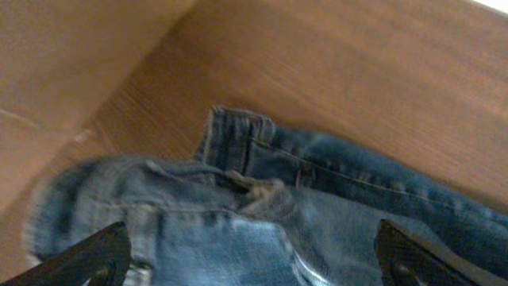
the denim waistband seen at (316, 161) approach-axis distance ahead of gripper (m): 0.16
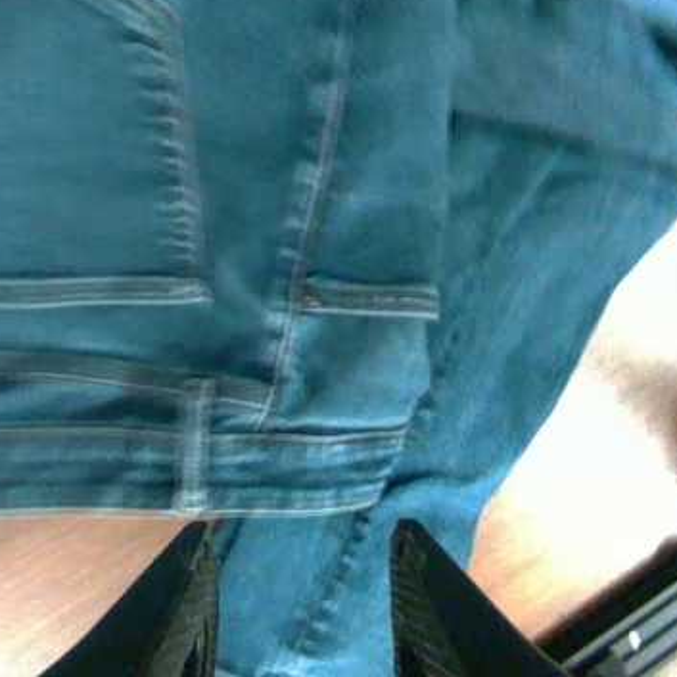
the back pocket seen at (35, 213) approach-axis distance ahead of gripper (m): 0.21
